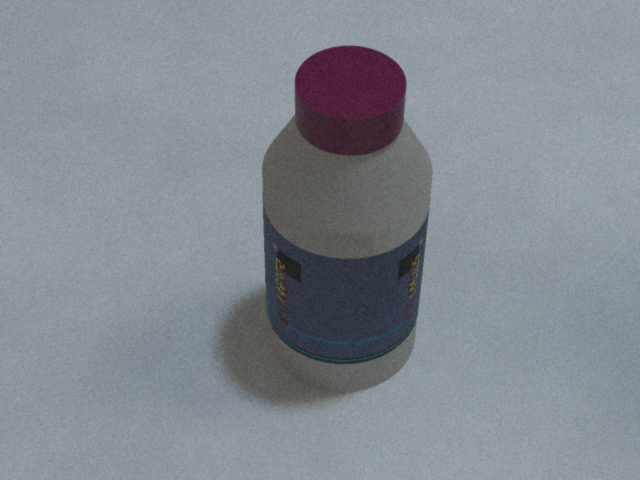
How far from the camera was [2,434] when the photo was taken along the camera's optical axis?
40.4 centimetres

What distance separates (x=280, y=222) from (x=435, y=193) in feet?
0.387

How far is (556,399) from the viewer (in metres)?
0.415

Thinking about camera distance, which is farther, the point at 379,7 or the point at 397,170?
the point at 379,7

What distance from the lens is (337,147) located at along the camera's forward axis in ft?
1.144

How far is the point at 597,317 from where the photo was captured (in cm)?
43.7

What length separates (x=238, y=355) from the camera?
1.394 feet

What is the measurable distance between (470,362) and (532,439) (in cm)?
3.4

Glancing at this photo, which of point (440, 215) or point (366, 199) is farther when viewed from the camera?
point (440, 215)

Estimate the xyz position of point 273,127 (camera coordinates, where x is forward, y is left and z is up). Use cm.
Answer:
(49.6, 1.8, 4.3)

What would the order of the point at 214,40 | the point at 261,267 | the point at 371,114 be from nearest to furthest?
the point at 371,114 < the point at 261,267 < the point at 214,40

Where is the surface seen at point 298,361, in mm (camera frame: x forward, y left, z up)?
(411, 7, -38)

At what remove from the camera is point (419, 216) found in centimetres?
37.0

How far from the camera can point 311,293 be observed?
1.254 ft

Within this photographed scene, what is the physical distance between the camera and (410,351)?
0.424m

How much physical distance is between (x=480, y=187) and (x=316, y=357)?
10.9 centimetres

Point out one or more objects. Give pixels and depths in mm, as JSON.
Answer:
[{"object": "bottle", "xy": [345, 223], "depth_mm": 358}]

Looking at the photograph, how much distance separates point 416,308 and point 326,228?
2.43 inches
